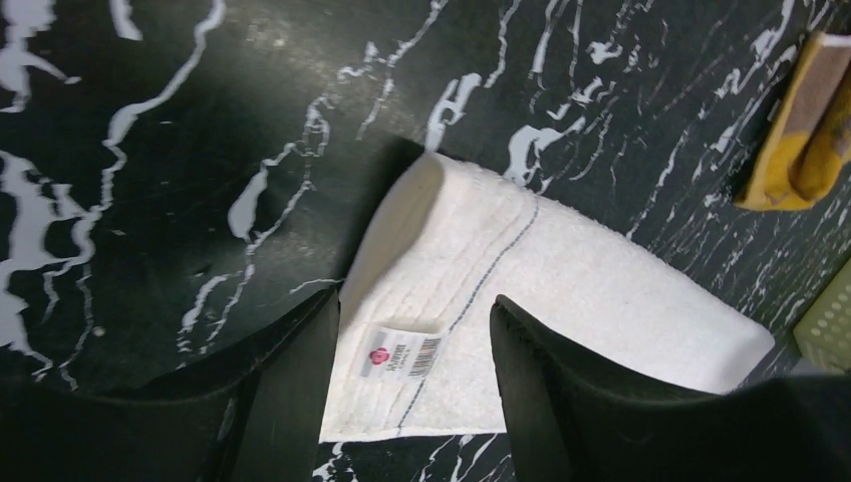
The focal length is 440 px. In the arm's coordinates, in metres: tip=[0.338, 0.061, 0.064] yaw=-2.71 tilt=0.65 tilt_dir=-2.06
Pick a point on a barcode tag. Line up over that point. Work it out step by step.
Barcode tag: pixel (397, 355)
Spot straight below the gripper: (361, 249)
Offset right in the image ≈ 0.012 m
Offset up in the image ≈ -0.058 m
Image right, in the arm's axes = (cos(yaw), sin(yaw)) = (cos(-2.71), sin(-2.71)) = (-0.908, -0.418)
Image up, in the arm's axes = (-sin(yaw), cos(yaw)) = (0.418, -0.908)
Move = offset right · image right + offset up · image up = 0.012 · (-0.908, -0.418) + (-0.058) · (0.418, -0.908) = (-0.035, 0.048) m
New position = tip + move = (0.338, 0.061) + (-0.035, 0.048) = (0.303, 0.109) m
Distance to move = √((-0.035)² + 0.048²) = 0.059 m
Lined up before the move (within 0.02 m)? 0.059 ≥ 0.02, so no
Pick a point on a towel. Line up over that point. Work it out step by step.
Towel: pixel (468, 241)
Spot straight below the gripper: (361, 249)
Offset right in the image ≈ 0.051 m
Offset up in the image ≈ -0.007 m
Image right, in the arm's axes = (cos(yaw), sin(yaw)) = (cos(-2.71), sin(-2.71)) = (-0.908, -0.418)
Image up, in the arm's axes = (-sin(yaw), cos(yaw)) = (0.418, -0.908)
Move = offset right · image right + offset up · image up = 0.051 · (-0.908, -0.418) + (-0.007) · (0.418, -0.908) = (-0.049, -0.015) m
New position = tip + move = (0.338, 0.061) + (-0.049, -0.015) = (0.289, 0.046) m
Distance to move = √((-0.049)² + (-0.015)²) = 0.051 m
Lined up before the move (within 0.02 m)? 0.051 ≥ 0.02, so no
